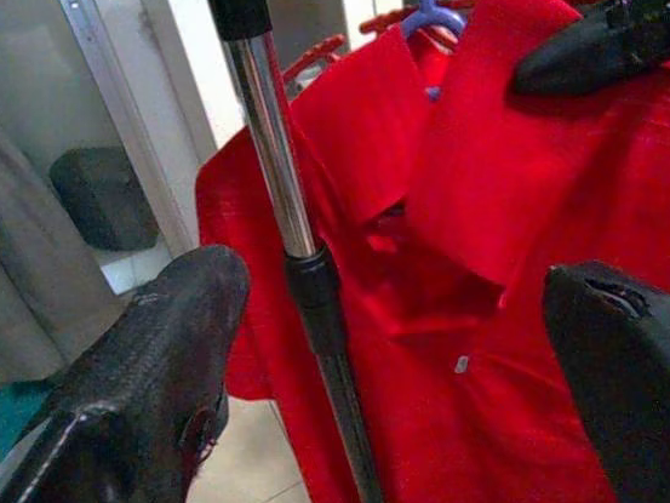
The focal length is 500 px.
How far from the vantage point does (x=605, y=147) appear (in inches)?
8.93

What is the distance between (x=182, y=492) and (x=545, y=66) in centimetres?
21.8

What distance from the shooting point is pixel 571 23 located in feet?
0.69

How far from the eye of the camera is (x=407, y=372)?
361 mm

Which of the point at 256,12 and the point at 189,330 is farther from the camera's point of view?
the point at 256,12

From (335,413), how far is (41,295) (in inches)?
36.94

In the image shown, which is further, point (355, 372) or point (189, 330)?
point (355, 372)

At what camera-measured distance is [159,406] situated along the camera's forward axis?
0.210 feet

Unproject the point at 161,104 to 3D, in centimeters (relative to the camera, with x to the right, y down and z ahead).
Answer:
(-39.5, -33.4, 112.7)

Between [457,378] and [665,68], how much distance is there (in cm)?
23.0

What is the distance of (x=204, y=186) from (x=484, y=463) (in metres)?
0.30

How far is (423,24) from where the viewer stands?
28.8cm

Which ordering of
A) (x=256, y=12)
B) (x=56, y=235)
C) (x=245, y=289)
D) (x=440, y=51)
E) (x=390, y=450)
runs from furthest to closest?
1. (x=56, y=235)
2. (x=390, y=450)
3. (x=440, y=51)
4. (x=256, y=12)
5. (x=245, y=289)

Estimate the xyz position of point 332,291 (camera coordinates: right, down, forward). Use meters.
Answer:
(-0.001, 0.026, 0.318)

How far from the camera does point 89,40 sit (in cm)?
106.5

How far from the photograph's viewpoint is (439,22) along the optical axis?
0.28 metres

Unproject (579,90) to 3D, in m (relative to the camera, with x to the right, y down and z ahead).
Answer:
(0.111, -0.073, 0.215)

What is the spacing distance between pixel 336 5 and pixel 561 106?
0.74 m

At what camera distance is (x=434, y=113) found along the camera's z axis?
0.25 metres

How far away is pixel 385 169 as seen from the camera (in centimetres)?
28.5

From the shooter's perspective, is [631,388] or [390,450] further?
[390,450]

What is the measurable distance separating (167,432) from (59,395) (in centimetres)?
1.4

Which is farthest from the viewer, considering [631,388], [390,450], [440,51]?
[390,450]
